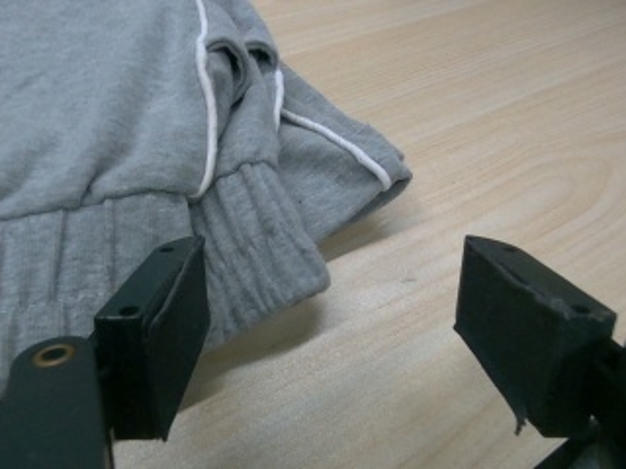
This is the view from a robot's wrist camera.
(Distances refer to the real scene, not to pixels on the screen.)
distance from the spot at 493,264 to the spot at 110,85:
13 cm
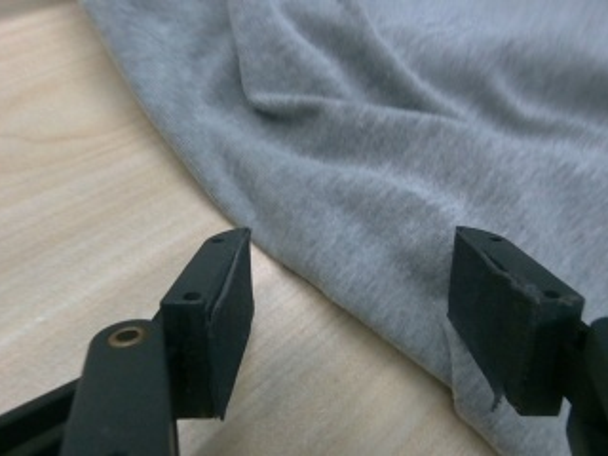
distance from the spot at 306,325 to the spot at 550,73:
14 cm
